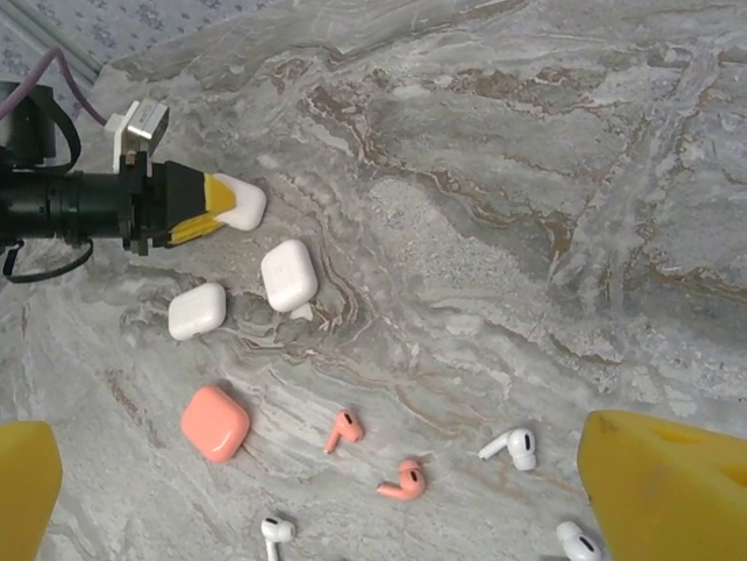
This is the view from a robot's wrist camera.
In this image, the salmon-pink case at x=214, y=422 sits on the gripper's left.
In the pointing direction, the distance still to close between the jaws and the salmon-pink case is 9.2 inches.
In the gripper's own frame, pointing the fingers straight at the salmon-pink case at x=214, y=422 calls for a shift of 3.0 inches to the left and 8.8 inches down.
